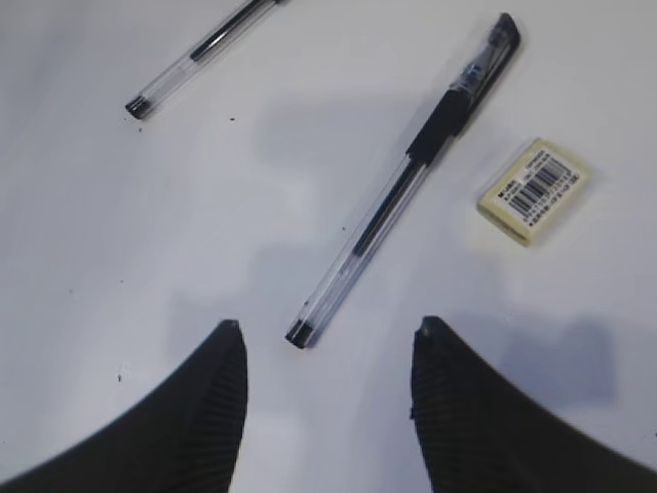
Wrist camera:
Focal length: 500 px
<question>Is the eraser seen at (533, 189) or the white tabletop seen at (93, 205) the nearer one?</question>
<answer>the eraser</answer>
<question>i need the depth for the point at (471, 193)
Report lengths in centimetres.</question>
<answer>18.8 centimetres</answer>
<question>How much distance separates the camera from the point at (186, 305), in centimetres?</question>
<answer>20.2 centimetres</answer>
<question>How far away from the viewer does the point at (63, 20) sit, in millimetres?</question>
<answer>265 millimetres</answer>
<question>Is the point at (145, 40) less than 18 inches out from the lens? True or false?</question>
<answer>true</answer>
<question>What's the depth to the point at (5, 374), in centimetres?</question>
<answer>21.3 centimetres</answer>
